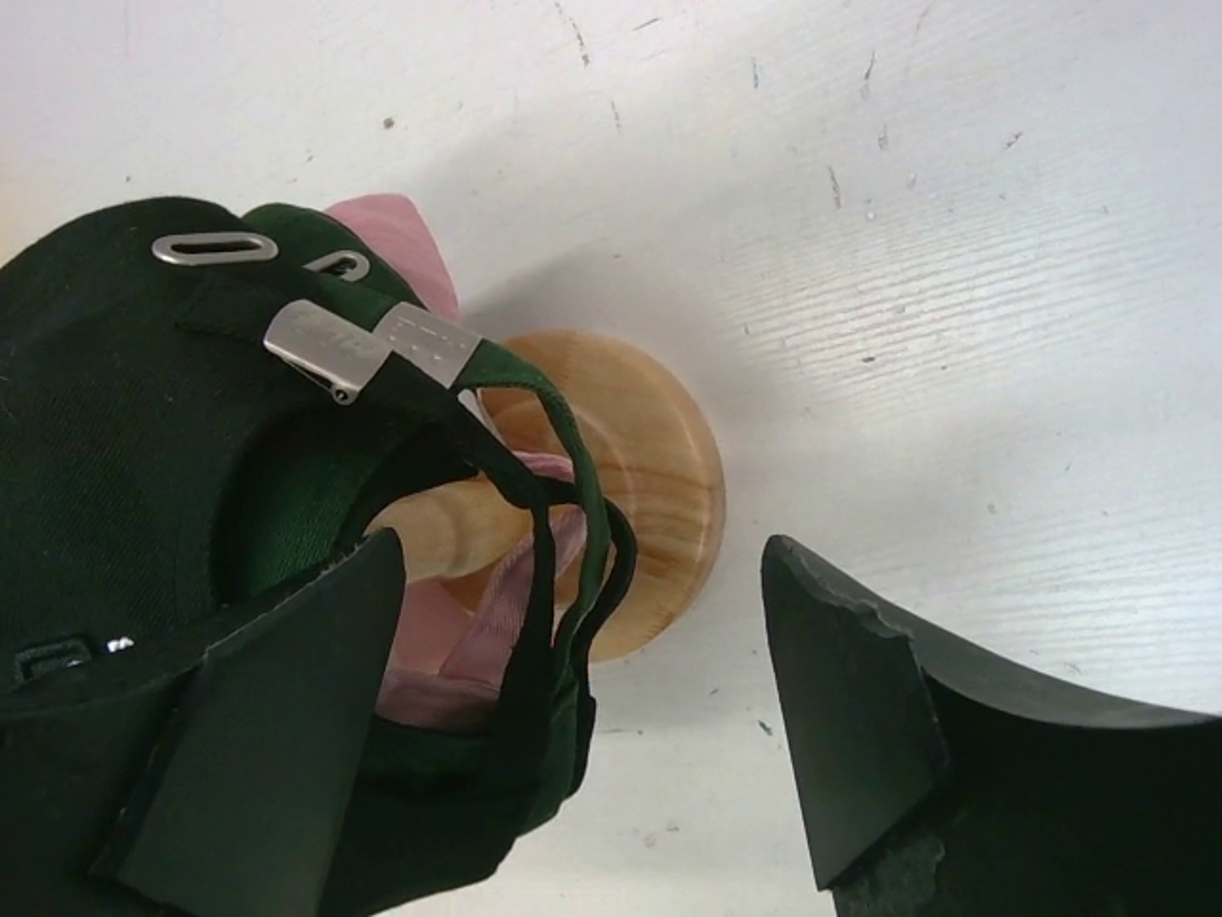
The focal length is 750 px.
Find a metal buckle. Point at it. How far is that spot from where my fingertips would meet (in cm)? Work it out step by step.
Where the fingertips would meet: at (579, 553), depth ~ 14.9 cm
Metal buckle: at (188, 249), depth ~ 15.3 cm
Forward = object depth - fingertip depth = 15.3 - 14.9 = 0.4 cm
Right of the fingertips ~ -8.1 cm
Down from the fingertips ~ -6.2 cm
Distance = sqrt(forward**2 + right**2 + down**2) = sqrt(0.4**2 + (-8.1)**2 + (-6.2)**2) = 10.2 cm
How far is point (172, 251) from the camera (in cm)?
15.0
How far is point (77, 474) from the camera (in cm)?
13.0
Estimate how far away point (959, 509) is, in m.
0.290
